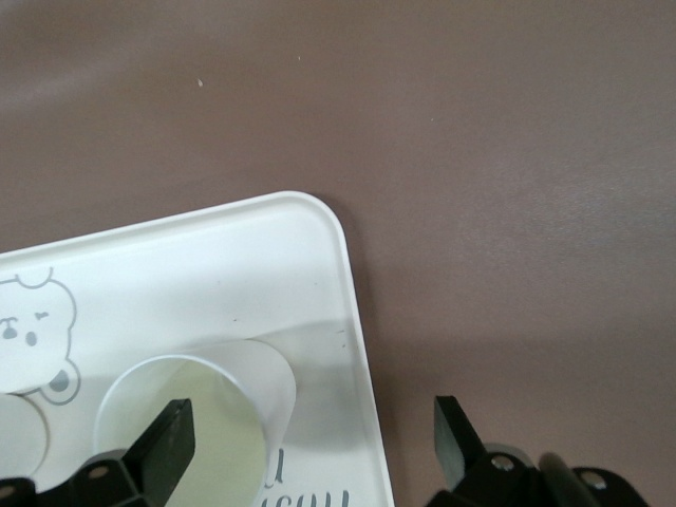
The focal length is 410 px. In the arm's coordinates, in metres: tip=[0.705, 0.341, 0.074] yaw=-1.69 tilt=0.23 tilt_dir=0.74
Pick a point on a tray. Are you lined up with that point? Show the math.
Tray: at (251, 268)
Spot straight below the gripper: (342, 361)
Error right in the picture: about -0.054 m
Error up in the picture: about 0.055 m
Picture right, in the arm's axes = (cos(yaw), sin(yaw)) = (cos(-1.69), sin(-1.69)) = (-0.119, -0.993)
Picture up, in the arm's axes = (-sin(yaw), cos(yaw)) = (0.993, -0.119)
Move = error right * picture right + error up * picture up = -0.054 * (-0.119, -0.993) + 0.055 * (0.993, -0.119) = (0.061, 0.047) m
Goal = tip + move = (0.705, 0.341) + (0.061, 0.047) = (0.766, 0.388) m
Length of the move = sqrt(0.061^2 + 0.047^2) = 0.077 m
Lined up (within 0.02 m)? 0.077 >= 0.02, so no
